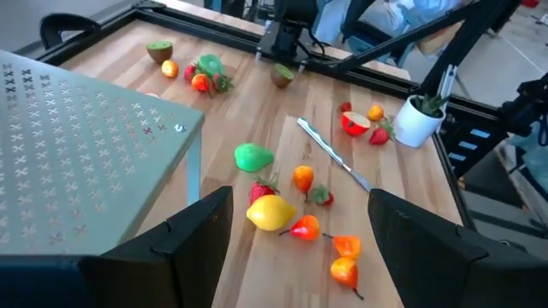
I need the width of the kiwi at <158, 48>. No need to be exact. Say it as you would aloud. forty-four millimetres
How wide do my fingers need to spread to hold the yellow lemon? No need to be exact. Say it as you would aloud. forty-four millimetres
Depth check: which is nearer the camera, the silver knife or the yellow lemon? the yellow lemon
